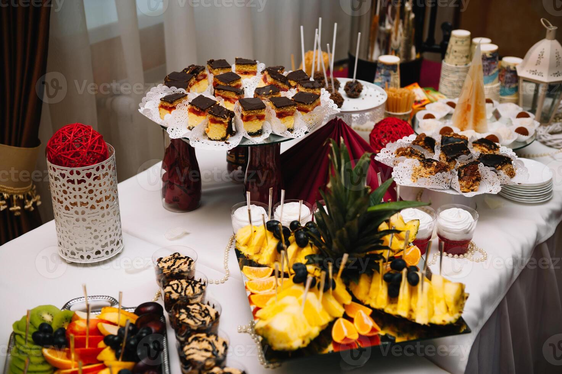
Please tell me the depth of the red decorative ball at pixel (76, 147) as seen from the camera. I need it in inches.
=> 50.2 inches.
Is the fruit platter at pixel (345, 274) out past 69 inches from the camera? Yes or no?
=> No.
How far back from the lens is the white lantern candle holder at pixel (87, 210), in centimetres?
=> 130.0 centimetres.
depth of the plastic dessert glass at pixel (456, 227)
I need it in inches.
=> 52.8 inches.
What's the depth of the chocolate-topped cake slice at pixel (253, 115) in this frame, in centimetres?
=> 137.2 centimetres.
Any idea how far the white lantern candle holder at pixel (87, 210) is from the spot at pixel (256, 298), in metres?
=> 0.332 metres.
